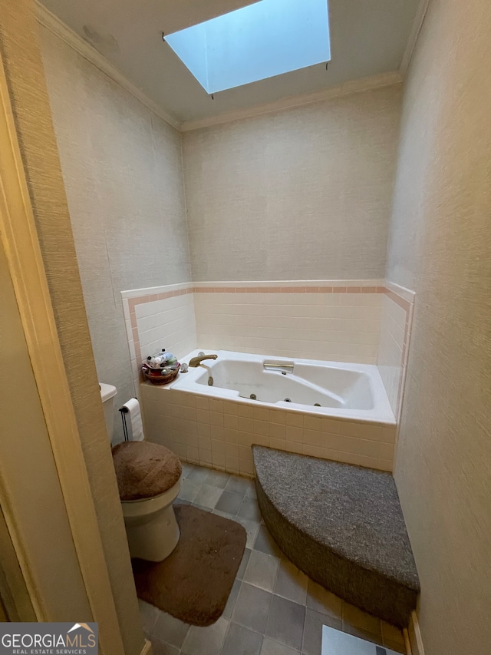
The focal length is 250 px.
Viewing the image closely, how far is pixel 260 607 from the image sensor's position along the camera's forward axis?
101cm

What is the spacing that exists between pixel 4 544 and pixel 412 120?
2105mm

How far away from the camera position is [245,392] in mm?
2172

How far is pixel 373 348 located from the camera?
1958 mm

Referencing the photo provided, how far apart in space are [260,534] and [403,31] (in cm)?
264

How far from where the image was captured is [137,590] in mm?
1092

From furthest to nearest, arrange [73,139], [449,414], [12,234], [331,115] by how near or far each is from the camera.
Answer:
[331,115], [73,139], [449,414], [12,234]

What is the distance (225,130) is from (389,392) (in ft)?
7.28

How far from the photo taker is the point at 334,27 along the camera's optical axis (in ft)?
4.06

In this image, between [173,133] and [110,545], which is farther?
[173,133]

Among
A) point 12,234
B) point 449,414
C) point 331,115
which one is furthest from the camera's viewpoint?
point 331,115

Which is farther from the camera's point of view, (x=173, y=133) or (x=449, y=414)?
(x=173, y=133)

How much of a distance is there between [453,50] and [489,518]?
1.29 metres

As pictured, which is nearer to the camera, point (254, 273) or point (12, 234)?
point (12, 234)

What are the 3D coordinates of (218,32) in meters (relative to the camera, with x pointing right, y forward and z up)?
(-0.17, 1.57, 1.84)

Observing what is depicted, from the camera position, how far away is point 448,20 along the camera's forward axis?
33.5 inches

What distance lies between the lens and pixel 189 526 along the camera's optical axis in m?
1.35

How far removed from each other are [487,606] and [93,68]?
2.46 m

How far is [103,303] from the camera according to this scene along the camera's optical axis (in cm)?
146

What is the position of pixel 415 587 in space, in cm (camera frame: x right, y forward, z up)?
(58, 86, -88)

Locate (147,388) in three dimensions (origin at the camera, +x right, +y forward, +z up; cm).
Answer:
(-69, 178, -43)

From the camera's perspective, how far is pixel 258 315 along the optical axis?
7.20 feet

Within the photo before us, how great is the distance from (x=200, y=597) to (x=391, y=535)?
0.83m
